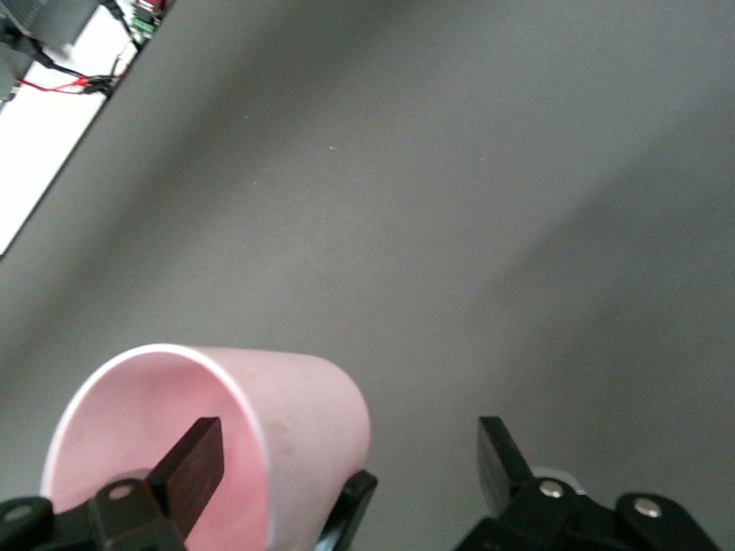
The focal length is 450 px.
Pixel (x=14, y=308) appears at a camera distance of 645 millimetres.
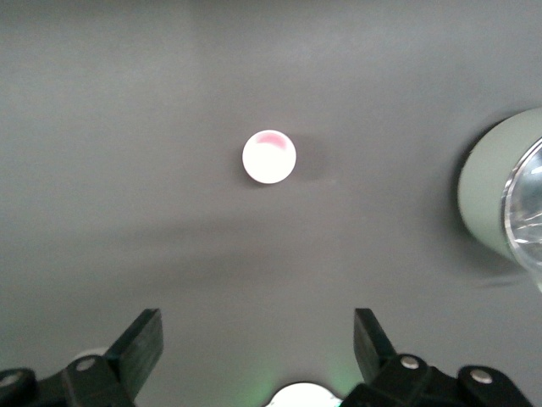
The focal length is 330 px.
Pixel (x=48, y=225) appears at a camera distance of 598 millimetres.
